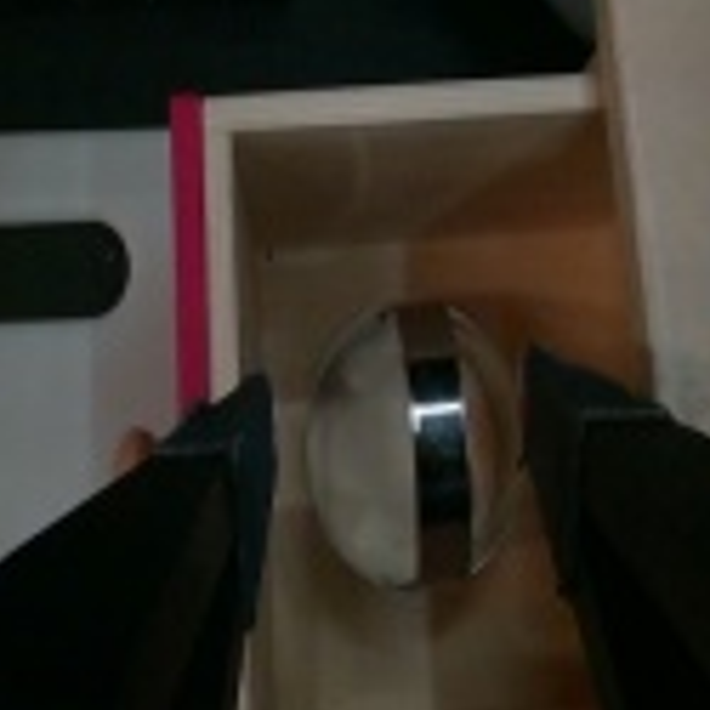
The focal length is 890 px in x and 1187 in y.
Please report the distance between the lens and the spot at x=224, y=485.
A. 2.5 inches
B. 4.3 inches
B.

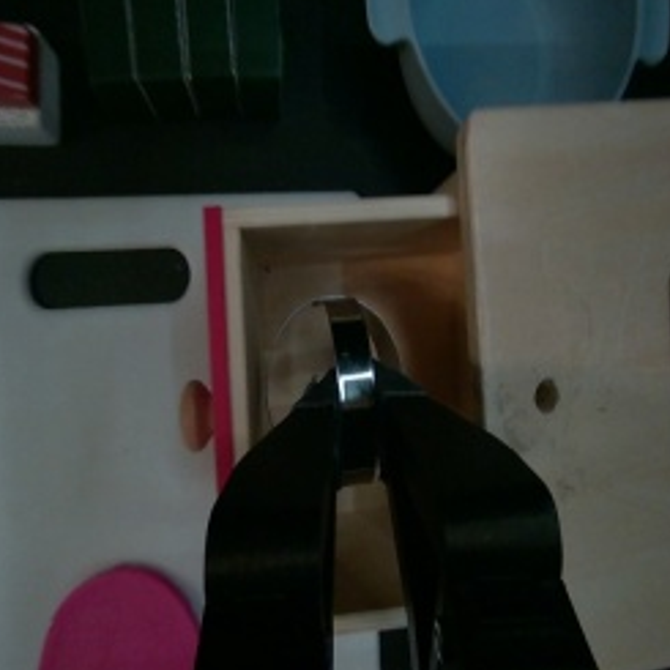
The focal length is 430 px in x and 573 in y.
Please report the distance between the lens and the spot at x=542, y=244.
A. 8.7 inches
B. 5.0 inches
B.

